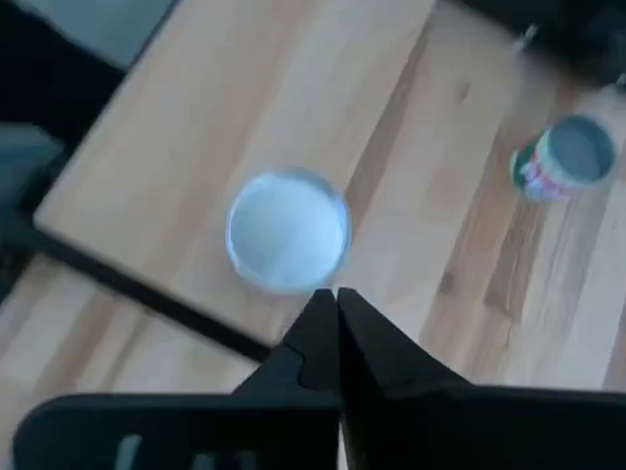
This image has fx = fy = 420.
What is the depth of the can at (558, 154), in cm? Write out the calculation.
Physical size ~ 5.6 cm
Endpoints: (544, 133), (580, 188)
Size in the image = sqrt((580 - 544)**2 + (188 - 133)**2) = 66 px
Distance = focal length * physical size / size in the image = 420 * 5.6 / 66 = 35.6 cm
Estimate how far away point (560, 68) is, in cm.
43.9
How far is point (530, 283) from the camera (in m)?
0.39
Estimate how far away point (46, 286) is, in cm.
33.4
